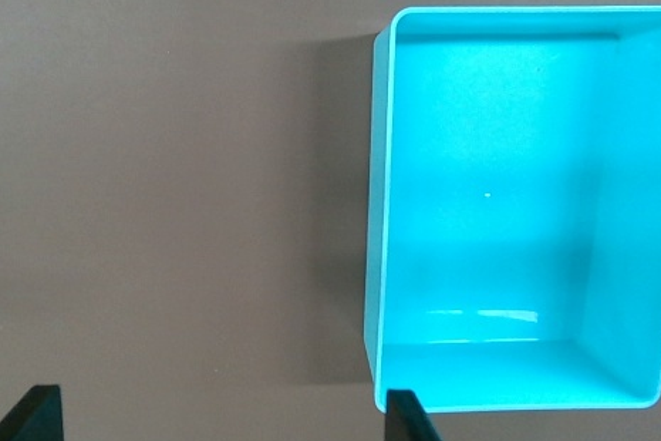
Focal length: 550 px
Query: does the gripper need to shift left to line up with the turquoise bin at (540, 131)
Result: No.
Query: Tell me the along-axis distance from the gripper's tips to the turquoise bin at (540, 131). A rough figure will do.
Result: Roughly 0.35 m.
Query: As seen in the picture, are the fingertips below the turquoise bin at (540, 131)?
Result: Yes.
